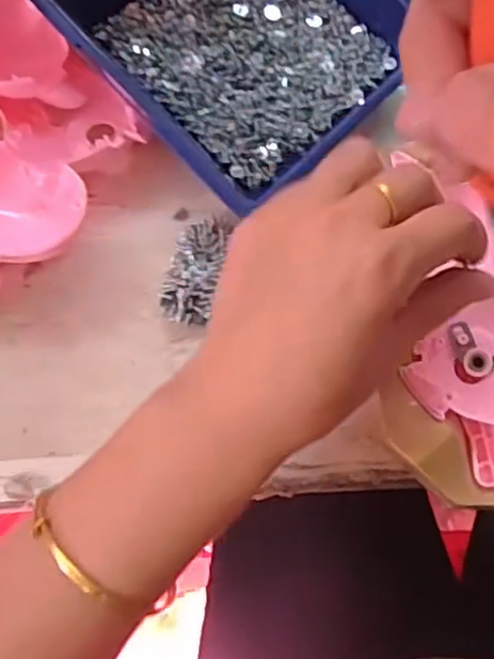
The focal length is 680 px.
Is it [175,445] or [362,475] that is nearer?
[175,445]

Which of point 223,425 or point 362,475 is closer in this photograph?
point 223,425

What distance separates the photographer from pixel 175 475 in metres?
0.233

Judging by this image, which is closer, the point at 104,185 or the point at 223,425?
the point at 223,425

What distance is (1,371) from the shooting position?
1.269ft

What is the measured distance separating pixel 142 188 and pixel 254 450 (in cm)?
20.3

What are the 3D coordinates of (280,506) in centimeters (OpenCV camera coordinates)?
(2.7, 13.3, 53.0)

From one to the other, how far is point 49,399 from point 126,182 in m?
0.125

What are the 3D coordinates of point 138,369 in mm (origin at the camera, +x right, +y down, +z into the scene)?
(-57, 20, 377)

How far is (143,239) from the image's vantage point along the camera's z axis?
1.260 ft

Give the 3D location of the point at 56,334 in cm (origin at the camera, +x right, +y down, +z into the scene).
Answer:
(-10.2, 0.1, 38.6)

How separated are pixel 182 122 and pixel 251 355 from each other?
0.176 metres

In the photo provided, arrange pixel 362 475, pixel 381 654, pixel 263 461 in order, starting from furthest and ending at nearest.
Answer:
pixel 381 654, pixel 362 475, pixel 263 461

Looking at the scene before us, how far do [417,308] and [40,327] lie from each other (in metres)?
0.217

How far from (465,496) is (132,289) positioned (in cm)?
20.4

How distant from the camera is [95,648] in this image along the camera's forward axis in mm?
269

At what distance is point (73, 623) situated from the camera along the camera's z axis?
264mm

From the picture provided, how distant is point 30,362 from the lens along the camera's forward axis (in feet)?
1.263

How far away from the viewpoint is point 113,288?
0.385 meters

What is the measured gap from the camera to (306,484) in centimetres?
35.8

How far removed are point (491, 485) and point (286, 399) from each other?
0.463ft

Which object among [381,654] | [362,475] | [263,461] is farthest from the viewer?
[381,654]

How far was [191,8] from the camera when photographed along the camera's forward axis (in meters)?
0.364
